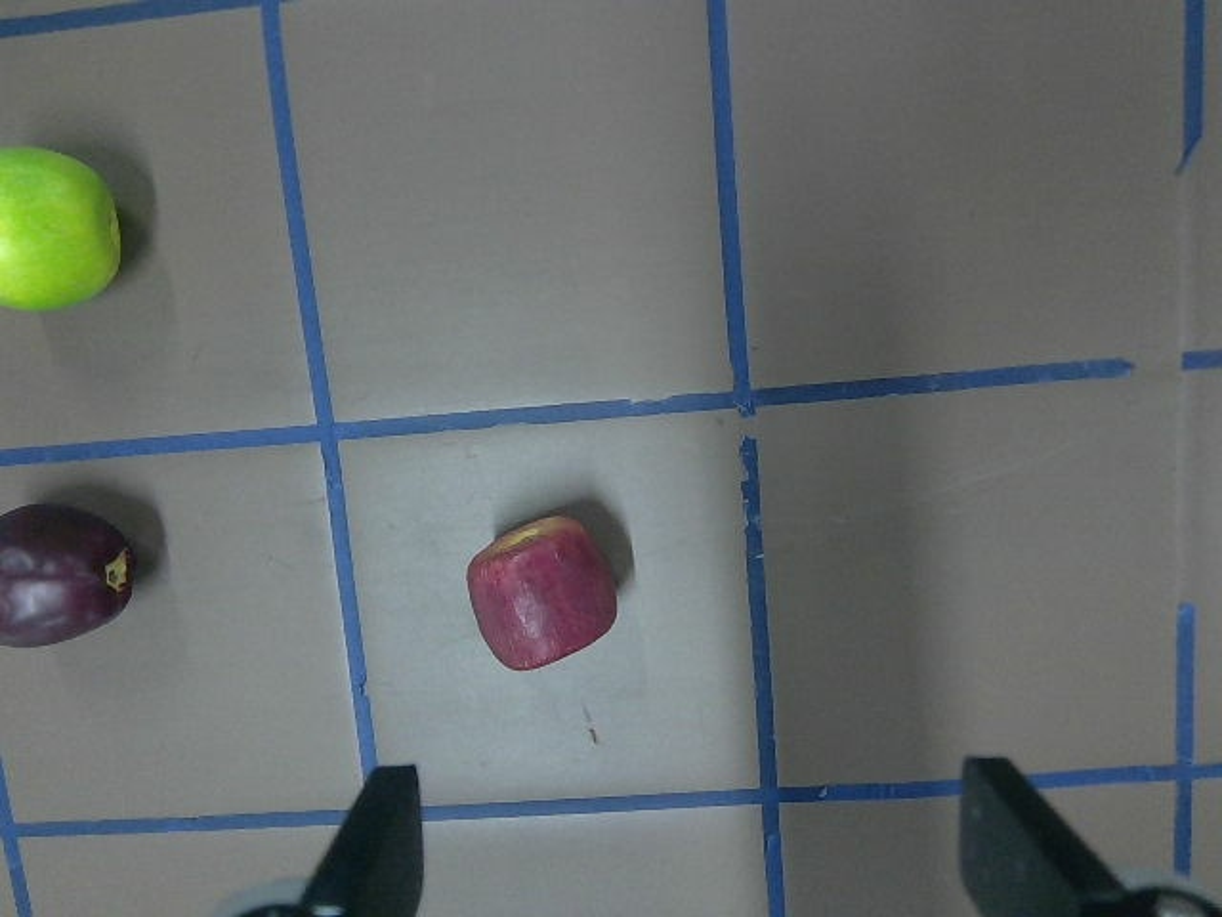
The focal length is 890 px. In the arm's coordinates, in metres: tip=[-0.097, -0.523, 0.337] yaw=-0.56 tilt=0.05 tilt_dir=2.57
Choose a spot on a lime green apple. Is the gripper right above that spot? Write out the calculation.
Lime green apple: at (58, 205)
Going straight down, the gripper lands at: (671, 494)
Offset right in the image ~ -0.299 m
Offset up in the image ~ 0.159 m
Image right, in the arm's axes = (cos(yaw), sin(yaw)) = (cos(-0.56), sin(-0.56)) = (0.847, -0.531)
Image up, in the arm's axes = (-sin(yaw), cos(yaw)) = (0.531, 0.847)
Move = offset right * image right + offset up * image up = -0.299 * (0.847, -0.531) + 0.159 * (0.531, 0.847) = (-0.169, 0.293) m
New position = tip + move = (-0.097, -0.523) + (-0.169, 0.293) = (-0.266, -0.230) m
Length of the move = sqrt((-0.169)**2 + 0.293**2) = 0.338 m
Lined up (within 0.02 m)? 0.338 >= 0.02, so no
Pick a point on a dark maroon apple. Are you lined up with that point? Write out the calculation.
Dark maroon apple: at (65, 562)
Going straight down, the gripper lands at: (671, 494)
Offset right in the image ~ -0.322 m
Offset up in the image ~ -0.023 m
Image right, in the arm's axes = (cos(yaw), sin(yaw)) = (cos(-0.56), sin(-0.56)) = (0.847, -0.531)
Image up, in the arm's axes = (-sin(yaw), cos(yaw)) = (0.531, 0.847)
Move = offset right * image right + offset up * image up = -0.322 * (0.847, -0.531) + (-0.023) * (0.531, 0.847) = (-0.285, 0.152) m
New position = tip + move = (-0.097, -0.523) + (-0.285, 0.152) = (-0.382, -0.371) m
Length of the move = sqrt((-0.285)**2 + 0.152**2) = 0.323 m
Lined up (within 0.02 m)? 0.323 >= 0.02, so no
